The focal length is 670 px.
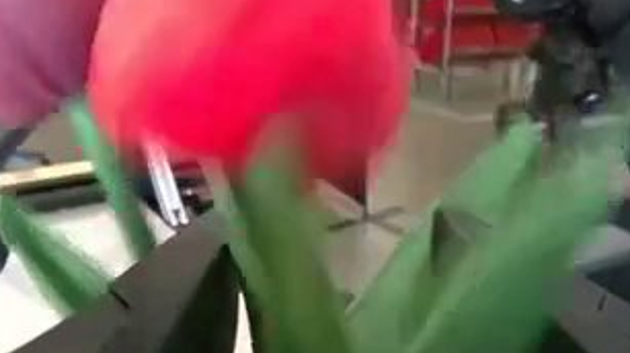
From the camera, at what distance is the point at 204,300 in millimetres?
77

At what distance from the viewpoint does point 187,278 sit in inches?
3.05

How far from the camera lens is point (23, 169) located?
2.892 feet

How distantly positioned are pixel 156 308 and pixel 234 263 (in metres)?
0.026

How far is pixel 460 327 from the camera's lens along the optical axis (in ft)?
0.259

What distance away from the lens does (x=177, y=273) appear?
0.259 feet

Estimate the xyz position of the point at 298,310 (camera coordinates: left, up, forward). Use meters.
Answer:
(0.002, -0.016, 0.082)

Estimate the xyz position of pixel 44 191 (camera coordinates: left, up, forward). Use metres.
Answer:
(0.340, -0.019, 0.820)

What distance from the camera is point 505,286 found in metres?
0.078

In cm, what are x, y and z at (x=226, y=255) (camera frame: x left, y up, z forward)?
(1.2, -1.0, 8.8)

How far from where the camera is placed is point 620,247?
3.341ft

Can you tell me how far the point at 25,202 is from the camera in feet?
2.577

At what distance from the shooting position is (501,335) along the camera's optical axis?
81mm
